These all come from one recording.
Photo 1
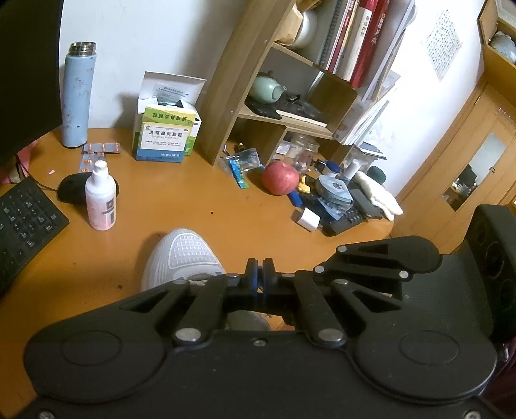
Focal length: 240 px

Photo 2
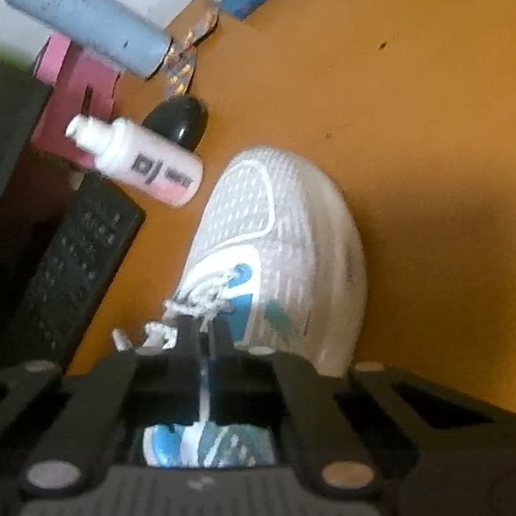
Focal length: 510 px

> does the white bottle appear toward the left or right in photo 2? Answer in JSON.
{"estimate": "left"}
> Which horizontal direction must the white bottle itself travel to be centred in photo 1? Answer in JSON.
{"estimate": "right"}
